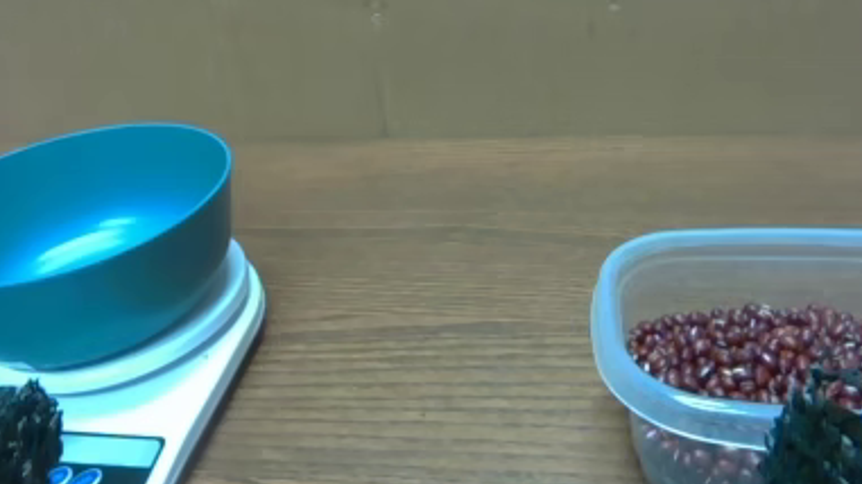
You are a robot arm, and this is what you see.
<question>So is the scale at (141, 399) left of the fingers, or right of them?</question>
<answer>left</answer>
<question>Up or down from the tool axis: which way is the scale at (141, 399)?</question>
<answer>down</answer>
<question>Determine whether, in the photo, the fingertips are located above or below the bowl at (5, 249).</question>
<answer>below</answer>
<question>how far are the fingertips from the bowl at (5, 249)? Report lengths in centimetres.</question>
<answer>39.6</answer>
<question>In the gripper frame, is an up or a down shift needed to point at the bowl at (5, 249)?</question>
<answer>down</answer>
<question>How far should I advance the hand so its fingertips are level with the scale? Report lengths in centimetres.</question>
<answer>19.3</answer>
